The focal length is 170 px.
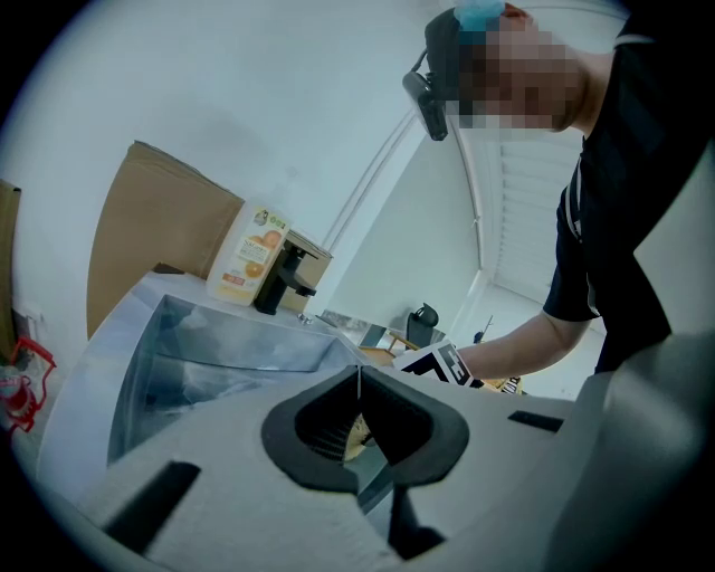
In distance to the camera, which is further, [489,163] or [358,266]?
[489,163]

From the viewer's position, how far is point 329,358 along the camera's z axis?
0.46m

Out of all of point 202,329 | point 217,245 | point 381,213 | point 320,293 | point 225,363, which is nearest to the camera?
point 202,329

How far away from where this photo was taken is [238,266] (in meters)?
0.28

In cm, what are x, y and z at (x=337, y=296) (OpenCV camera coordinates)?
(-10.0, 7.4, 93.2)

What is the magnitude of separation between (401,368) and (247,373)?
341mm

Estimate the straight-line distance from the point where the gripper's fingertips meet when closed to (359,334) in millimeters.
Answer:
1382

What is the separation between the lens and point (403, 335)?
1.55 meters

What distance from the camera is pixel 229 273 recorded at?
0.903ft

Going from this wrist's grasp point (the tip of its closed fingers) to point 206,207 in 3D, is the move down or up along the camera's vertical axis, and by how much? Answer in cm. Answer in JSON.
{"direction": "up", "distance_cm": 22.3}

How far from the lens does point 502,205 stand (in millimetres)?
1861

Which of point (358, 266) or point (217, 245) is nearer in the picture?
point (217, 245)

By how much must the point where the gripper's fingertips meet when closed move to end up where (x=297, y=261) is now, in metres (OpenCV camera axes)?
(-0.138, -0.101, 0.255)

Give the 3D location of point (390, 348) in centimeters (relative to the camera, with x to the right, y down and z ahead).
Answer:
(23.8, 44.8, 111.3)

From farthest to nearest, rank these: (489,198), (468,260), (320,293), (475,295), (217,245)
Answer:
(475,295)
(468,260)
(489,198)
(320,293)
(217,245)

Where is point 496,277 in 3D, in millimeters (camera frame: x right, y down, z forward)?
(3453, -142, 3450)

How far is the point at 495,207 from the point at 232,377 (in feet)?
10.15

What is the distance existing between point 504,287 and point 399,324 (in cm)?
363.8

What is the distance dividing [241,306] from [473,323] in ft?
14.20

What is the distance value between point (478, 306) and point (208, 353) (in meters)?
4.54

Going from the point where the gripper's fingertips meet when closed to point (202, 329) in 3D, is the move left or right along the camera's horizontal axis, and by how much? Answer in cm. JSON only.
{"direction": "left", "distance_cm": 29.1}

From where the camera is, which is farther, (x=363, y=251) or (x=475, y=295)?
(x=475, y=295)

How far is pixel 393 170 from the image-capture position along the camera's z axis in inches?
22.97

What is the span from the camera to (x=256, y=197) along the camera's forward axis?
36.5cm

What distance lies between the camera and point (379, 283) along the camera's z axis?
1.12 meters

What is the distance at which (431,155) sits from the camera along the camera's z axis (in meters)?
1.01

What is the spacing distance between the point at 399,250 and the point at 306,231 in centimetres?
79.6
